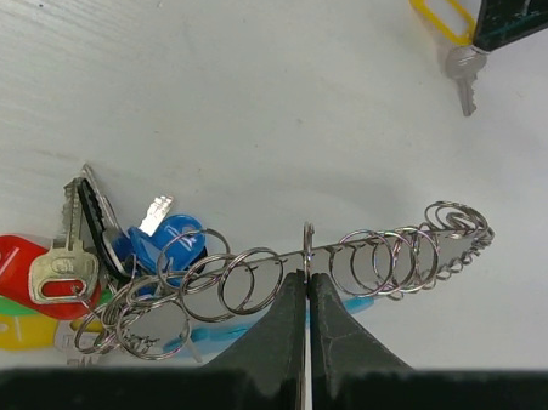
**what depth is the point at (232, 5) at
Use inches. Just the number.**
8.8

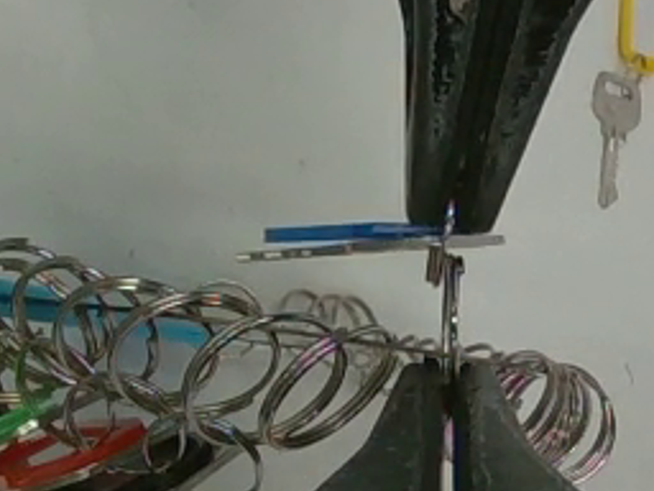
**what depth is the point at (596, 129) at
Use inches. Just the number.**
14.7

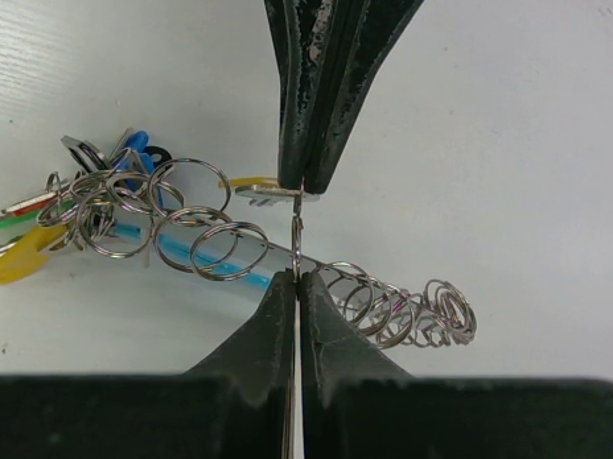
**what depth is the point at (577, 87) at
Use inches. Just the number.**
16.8

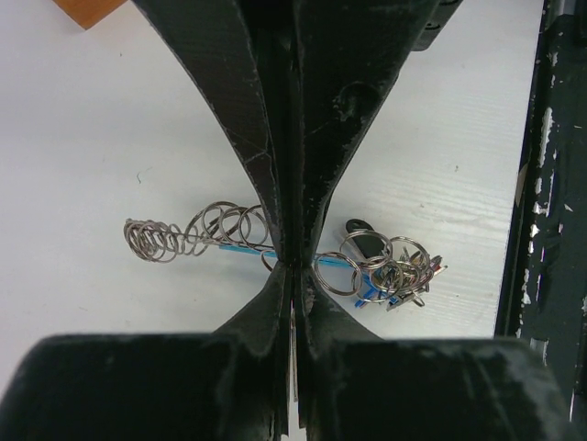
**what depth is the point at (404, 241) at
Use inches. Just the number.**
10.5

